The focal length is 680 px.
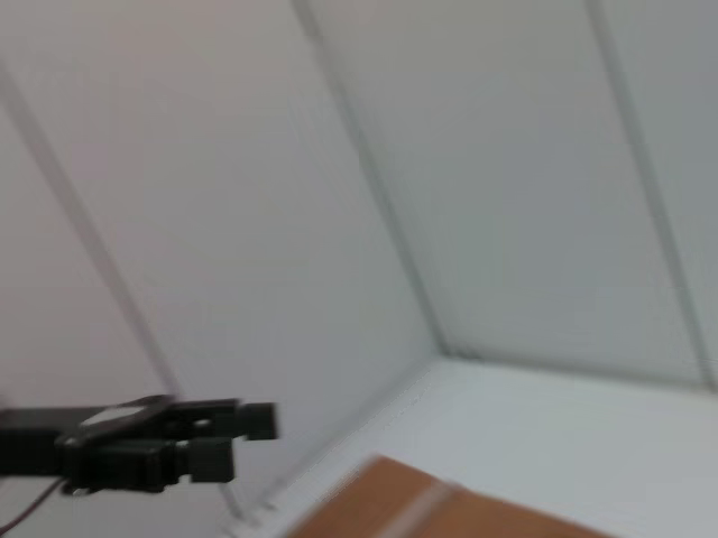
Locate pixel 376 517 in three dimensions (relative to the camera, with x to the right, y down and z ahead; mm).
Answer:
(11, 281, 776)

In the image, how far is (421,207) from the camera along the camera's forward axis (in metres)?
1.003

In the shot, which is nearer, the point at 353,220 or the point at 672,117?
the point at 672,117

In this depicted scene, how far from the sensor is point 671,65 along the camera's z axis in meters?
0.650

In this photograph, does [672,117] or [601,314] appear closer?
[672,117]

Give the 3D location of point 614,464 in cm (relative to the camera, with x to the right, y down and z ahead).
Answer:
(25.8, 20.3, 71.5)

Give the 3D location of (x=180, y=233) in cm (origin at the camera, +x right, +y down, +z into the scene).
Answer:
(-22.8, -4.5, 83.4)

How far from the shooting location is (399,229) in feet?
3.463

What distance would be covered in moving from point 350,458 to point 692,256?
49.8 cm

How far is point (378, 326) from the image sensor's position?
3.366ft

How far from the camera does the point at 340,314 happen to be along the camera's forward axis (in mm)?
981

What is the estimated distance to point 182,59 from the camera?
84.3 centimetres

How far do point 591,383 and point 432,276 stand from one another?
289mm

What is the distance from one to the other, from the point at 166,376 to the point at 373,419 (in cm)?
32.6

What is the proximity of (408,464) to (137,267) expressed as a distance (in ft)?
1.347

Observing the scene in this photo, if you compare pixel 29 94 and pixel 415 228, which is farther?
pixel 415 228

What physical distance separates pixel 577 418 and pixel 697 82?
401 millimetres

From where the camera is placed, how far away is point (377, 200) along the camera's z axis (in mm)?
1035

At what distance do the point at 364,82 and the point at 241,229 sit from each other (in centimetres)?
28.0

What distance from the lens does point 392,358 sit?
104.0 centimetres

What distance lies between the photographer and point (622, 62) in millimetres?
682
